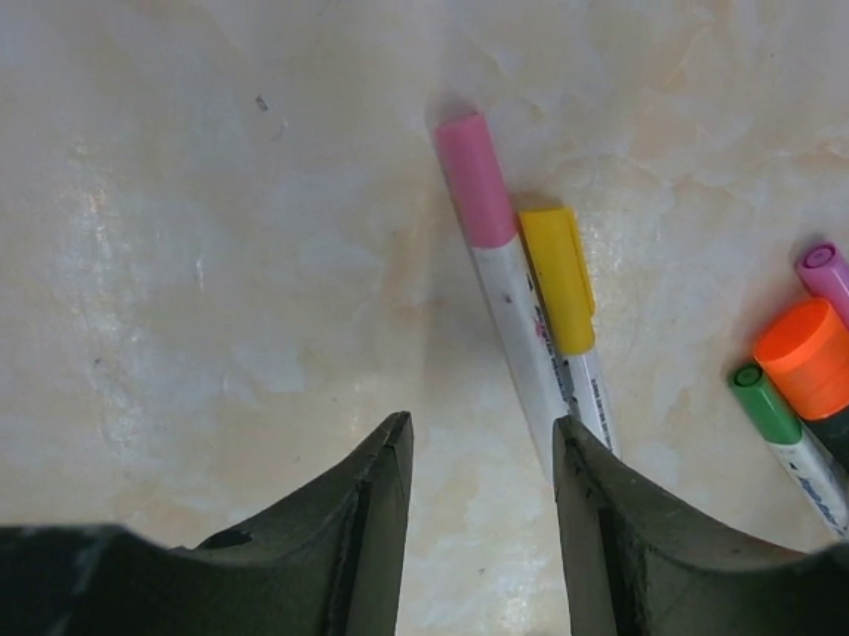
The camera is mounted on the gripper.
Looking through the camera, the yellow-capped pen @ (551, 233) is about 146 mm away.
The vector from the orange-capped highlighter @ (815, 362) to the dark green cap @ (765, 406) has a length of 21 mm.
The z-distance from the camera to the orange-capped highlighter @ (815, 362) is 169 mm.
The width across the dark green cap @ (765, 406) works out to 12 mm.
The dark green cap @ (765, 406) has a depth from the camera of 182 mm.
